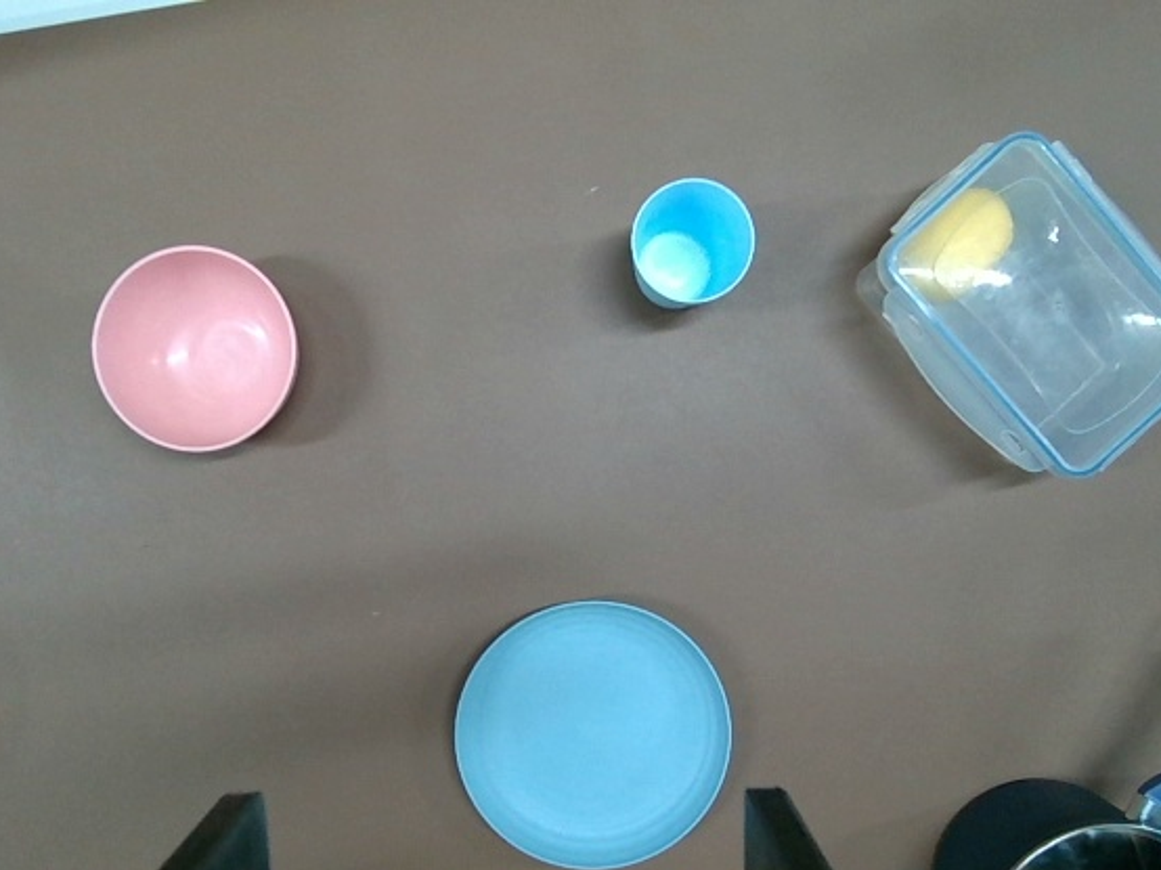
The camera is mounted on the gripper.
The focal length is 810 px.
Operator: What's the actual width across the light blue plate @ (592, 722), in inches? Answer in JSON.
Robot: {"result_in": 7.9}
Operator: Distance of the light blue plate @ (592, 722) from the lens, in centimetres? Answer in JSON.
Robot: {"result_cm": 60.1}
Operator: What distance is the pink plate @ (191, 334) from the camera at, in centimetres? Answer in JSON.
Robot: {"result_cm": 57.4}
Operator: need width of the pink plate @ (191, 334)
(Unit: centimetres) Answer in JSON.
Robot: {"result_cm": 13.3}
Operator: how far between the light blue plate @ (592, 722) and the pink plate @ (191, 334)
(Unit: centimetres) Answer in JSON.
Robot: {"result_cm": 40.2}
